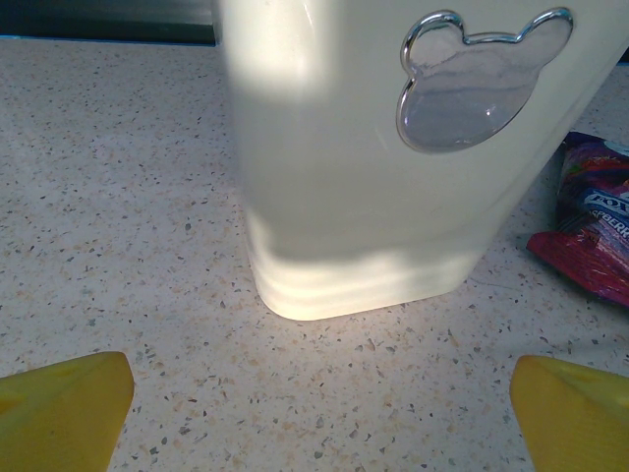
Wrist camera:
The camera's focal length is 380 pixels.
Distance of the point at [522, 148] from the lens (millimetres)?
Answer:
roughly 128 mm
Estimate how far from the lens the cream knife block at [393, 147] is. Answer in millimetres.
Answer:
roughly 113 mm
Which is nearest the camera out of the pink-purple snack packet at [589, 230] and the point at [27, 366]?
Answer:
the point at [27, 366]
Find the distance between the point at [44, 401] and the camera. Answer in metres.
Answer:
roughly 0.068 m
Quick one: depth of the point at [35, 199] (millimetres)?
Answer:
roughly 229 mm
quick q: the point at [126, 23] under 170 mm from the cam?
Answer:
no
